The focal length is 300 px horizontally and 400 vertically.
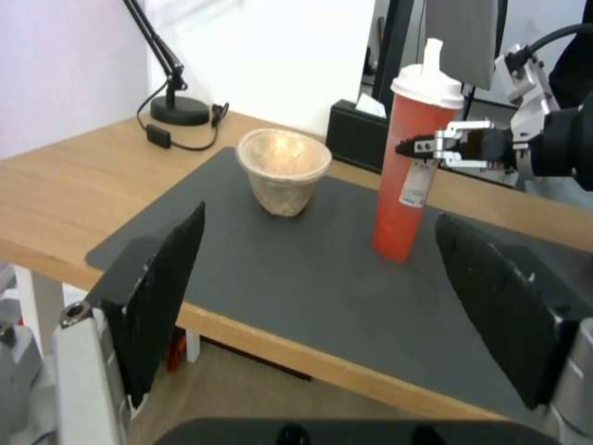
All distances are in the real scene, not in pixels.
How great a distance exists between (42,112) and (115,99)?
0.200 m

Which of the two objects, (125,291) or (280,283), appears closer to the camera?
(125,291)

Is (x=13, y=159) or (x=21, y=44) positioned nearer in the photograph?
(x=13, y=159)

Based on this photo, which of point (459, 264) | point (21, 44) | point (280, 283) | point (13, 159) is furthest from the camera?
point (21, 44)

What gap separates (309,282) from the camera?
37.3cm

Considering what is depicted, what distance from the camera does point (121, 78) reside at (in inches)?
38.64

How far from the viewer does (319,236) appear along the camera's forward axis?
45.4 cm

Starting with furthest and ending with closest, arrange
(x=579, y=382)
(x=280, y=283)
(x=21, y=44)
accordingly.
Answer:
1. (x=21, y=44)
2. (x=280, y=283)
3. (x=579, y=382)

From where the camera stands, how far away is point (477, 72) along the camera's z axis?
5.559 feet

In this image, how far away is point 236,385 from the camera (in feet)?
3.808

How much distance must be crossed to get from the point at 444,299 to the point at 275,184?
251 mm

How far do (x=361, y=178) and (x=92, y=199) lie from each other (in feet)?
1.657

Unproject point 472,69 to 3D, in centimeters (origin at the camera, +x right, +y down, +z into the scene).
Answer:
(101.2, -65.8, 171.9)

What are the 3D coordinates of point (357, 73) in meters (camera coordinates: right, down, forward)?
(0.170, -0.308, 0.833)

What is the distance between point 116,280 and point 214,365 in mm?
1242

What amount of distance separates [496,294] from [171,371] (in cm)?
127.8

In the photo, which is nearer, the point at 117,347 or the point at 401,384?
the point at 117,347

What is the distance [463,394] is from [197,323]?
0.275m

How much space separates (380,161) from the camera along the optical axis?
702 millimetres

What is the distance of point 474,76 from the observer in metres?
1.722

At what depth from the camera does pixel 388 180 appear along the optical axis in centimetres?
40.2

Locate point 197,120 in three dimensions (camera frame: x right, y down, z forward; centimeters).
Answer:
(-25.3, -19.3, 75.7)

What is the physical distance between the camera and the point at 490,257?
9.9 cm
